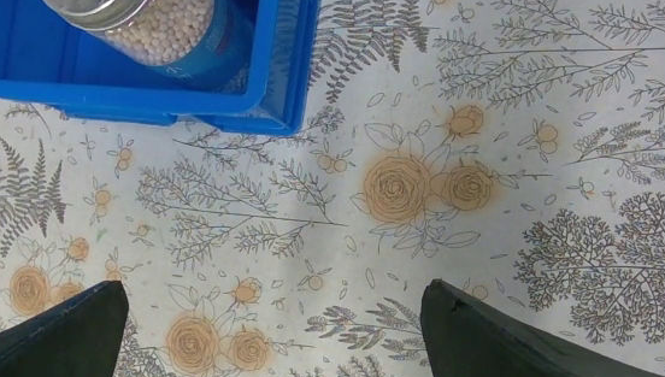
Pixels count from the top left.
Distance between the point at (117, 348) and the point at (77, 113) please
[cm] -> 26.9 cm
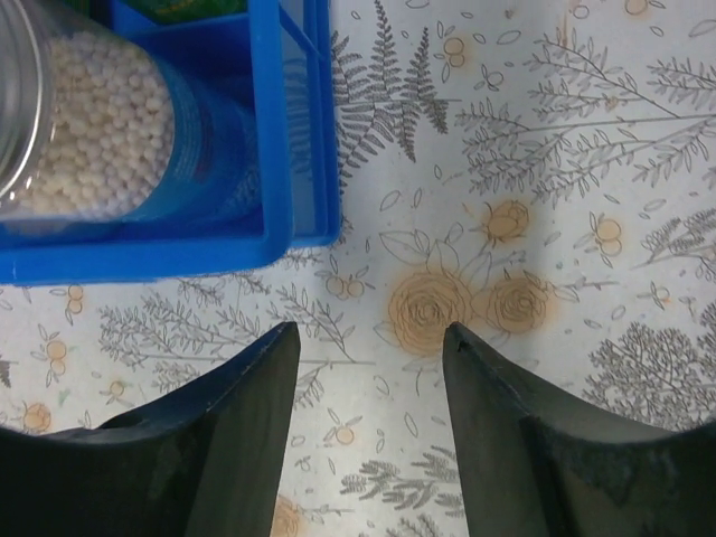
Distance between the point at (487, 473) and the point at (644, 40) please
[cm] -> 20.5 cm
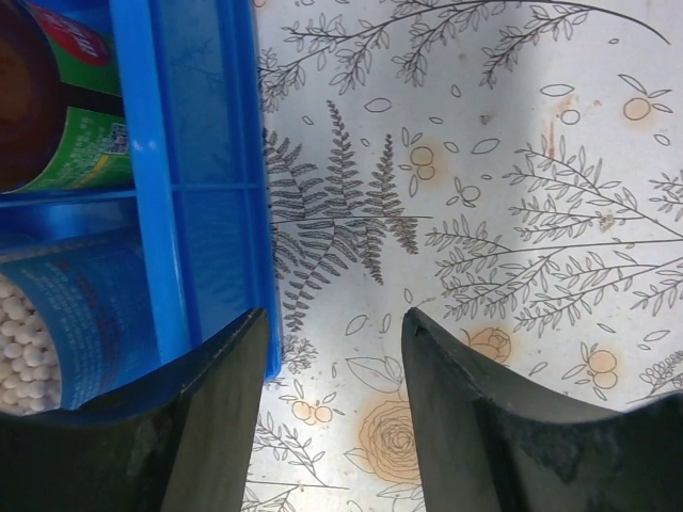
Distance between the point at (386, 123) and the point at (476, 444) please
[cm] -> 14.2 cm
